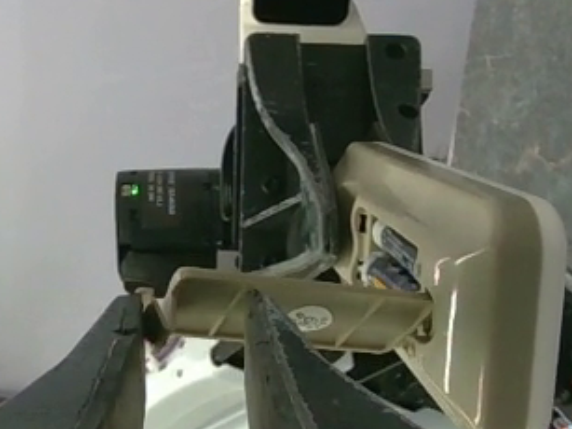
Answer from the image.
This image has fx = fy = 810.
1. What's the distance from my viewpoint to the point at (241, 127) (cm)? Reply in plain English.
That's 31.8 centimeters.
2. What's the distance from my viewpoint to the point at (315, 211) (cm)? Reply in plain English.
That's 23.9 centimeters.
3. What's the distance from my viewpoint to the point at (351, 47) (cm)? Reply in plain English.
That's 32.8 centimeters.
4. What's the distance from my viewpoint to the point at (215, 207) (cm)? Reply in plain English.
That's 39.3 centimeters.
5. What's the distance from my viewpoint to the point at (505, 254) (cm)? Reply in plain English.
That's 14.7 centimeters.
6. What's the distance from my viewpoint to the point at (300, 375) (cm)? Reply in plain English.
That's 10.1 centimeters.
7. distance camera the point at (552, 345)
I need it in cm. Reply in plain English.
15.0 centimeters.
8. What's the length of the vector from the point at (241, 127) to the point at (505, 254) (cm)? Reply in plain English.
They're about 18.5 centimeters apart.
